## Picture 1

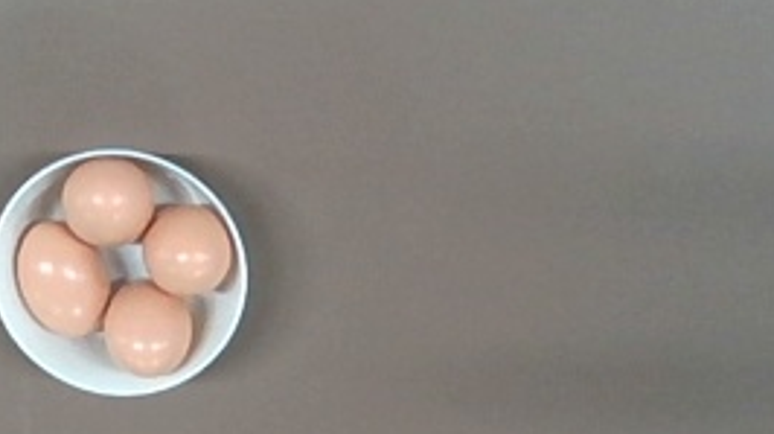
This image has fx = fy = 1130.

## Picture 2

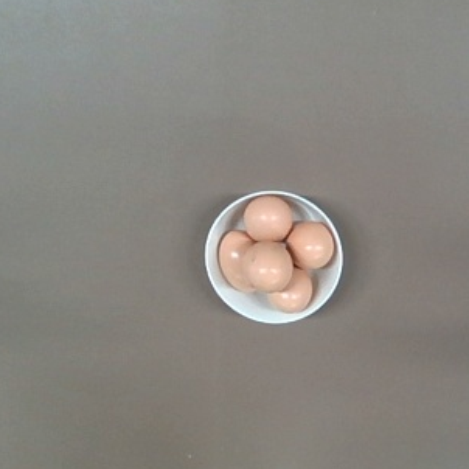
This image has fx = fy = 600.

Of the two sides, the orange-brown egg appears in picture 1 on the left.
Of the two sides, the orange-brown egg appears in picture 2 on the right.
